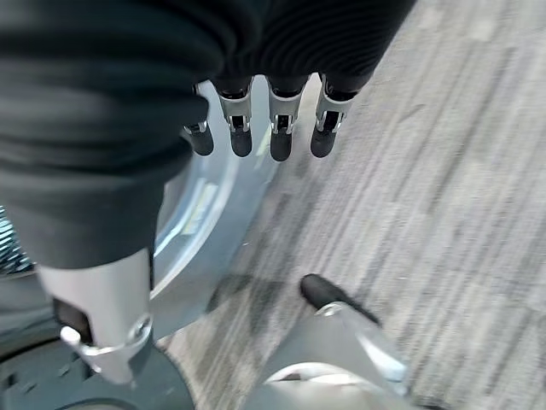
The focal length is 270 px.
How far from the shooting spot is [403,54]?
565mm

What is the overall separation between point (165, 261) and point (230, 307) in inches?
11.04

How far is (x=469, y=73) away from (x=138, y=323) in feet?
2.338

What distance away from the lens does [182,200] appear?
0.385 meters

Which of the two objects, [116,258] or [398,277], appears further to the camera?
[398,277]

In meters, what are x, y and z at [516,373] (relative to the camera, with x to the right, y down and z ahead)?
(0.475, 0.290, 0.488)

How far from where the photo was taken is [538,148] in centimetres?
50.3

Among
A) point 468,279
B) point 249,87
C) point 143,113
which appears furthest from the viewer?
point 468,279

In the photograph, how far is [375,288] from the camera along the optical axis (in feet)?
1.862

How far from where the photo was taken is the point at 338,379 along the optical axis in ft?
0.730

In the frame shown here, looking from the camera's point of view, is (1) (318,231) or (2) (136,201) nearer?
(2) (136,201)

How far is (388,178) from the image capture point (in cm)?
55.9

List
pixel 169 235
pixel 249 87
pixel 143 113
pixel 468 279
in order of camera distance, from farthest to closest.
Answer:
1. pixel 468 279
2. pixel 169 235
3. pixel 249 87
4. pixel 143 113

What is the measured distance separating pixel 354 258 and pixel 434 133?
29.6 cm

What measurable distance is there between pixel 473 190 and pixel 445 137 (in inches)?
4.60

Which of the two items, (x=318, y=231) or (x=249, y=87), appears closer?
(x=249, y=87)

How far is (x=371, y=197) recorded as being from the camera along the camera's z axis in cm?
56.6

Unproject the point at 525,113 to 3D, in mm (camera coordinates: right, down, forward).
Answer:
(508, -198, 507)

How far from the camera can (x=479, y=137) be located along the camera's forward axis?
0.523m

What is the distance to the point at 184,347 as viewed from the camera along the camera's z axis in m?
0.665

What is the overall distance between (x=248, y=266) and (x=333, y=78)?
55.5 cm

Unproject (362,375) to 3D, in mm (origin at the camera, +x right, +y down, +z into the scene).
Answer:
(90, 141, 239)

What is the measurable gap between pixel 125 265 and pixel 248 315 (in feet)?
1.938
